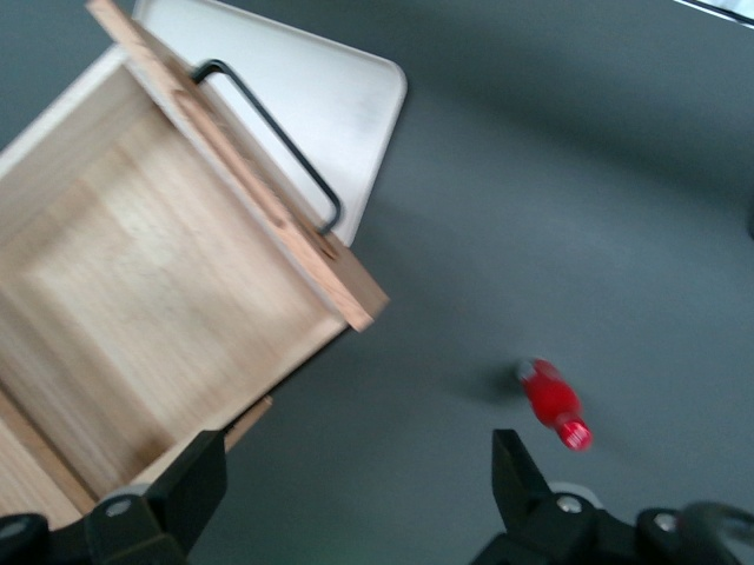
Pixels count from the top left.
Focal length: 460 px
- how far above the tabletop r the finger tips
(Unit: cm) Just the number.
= 47.0
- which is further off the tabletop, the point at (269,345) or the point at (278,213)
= point at (278,213)
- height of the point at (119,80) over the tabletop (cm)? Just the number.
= 27.1
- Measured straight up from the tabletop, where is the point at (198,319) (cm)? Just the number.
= 22.5
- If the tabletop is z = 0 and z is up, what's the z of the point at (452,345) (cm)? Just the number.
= 0.0
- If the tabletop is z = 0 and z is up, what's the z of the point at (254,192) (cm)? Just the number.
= 30.8
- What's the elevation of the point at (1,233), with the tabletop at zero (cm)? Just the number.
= 23.8
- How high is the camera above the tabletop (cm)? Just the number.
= 61.6
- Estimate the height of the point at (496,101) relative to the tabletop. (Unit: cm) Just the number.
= 0.0
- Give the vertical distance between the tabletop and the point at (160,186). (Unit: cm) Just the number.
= 22.4
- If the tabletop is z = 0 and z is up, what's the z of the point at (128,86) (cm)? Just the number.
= 26.1
